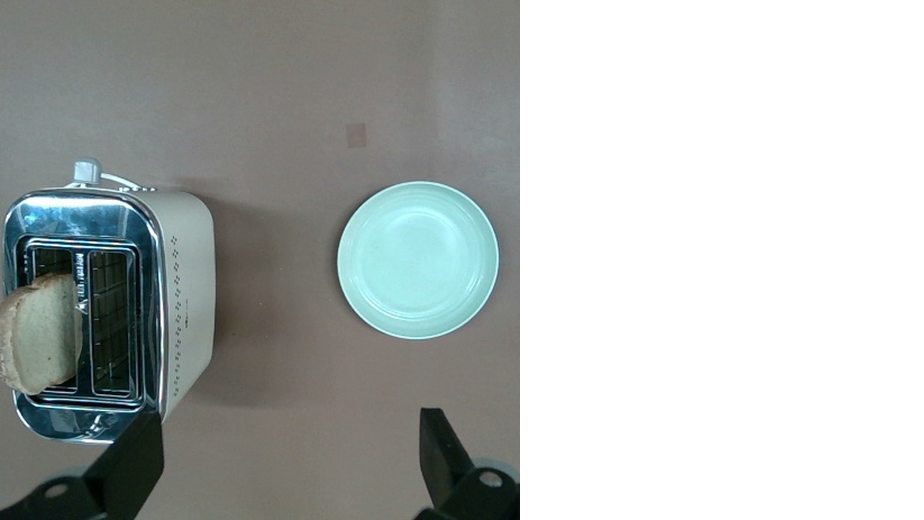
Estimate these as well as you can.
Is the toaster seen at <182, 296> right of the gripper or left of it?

left

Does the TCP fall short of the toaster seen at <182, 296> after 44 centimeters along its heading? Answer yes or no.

no

